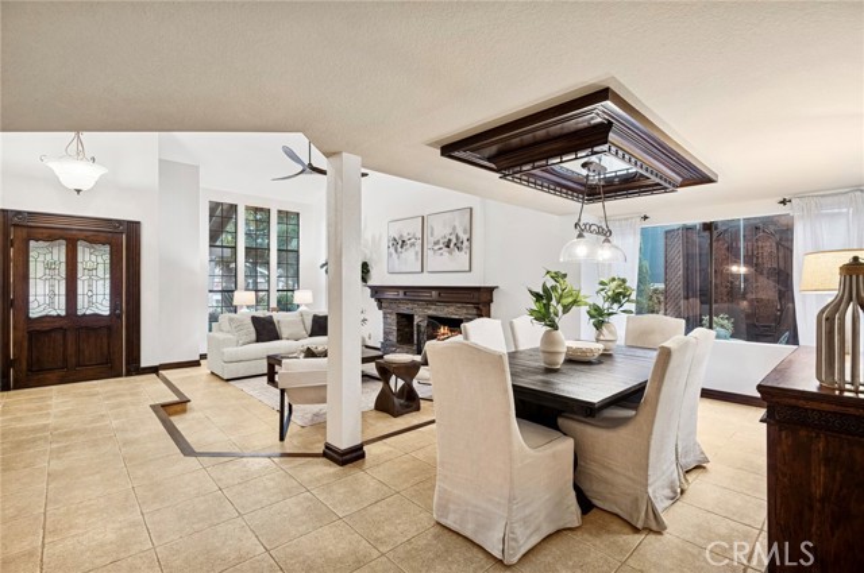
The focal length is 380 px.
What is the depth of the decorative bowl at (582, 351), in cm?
316.7
